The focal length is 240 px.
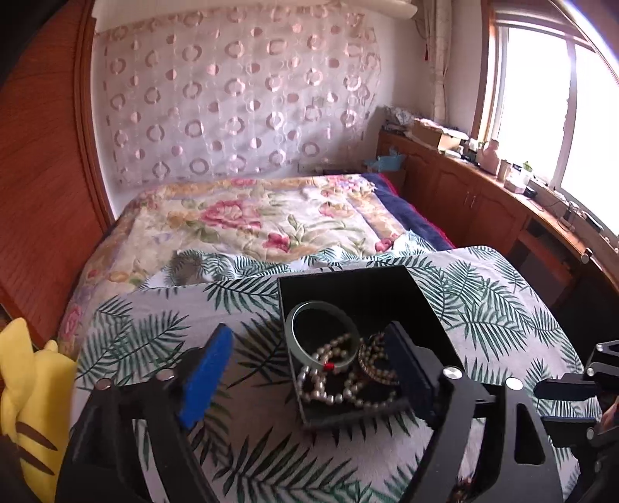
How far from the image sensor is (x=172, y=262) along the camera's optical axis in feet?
2.264

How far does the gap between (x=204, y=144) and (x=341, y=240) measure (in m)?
1.465

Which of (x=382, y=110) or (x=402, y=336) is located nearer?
(x=402, y=336)

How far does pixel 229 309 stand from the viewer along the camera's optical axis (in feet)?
0.812

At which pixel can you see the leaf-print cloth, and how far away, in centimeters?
[155,309], 23.5 centimeters

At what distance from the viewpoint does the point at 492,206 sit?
1042 millimetres

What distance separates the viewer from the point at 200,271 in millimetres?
611

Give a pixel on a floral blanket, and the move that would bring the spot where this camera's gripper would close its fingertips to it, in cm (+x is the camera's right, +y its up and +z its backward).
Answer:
[251,216], offset (-23.9, 22.8, -82.5)

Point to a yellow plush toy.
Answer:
[31,406]

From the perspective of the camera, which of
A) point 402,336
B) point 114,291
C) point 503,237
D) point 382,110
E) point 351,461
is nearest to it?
point 402,336

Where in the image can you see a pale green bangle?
(295,333)

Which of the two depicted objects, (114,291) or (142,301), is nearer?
(142,301)

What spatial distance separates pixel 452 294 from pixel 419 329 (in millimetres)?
122

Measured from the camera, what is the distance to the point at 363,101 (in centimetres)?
166.1

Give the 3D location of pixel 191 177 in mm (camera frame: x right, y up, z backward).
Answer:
(-974, 712, -1714)

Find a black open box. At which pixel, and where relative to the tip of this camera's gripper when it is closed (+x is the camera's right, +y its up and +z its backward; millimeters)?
[387,295], offset (81, 2, -106)

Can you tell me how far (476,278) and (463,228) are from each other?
1272mm

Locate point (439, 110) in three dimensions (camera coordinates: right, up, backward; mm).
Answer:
(1111, 1299, -1487)

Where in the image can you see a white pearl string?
[329, 382]

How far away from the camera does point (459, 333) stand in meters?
0.232

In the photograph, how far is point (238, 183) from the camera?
1195 millimetres

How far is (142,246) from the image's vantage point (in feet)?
2.317

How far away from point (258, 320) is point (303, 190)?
104.2 centimetres
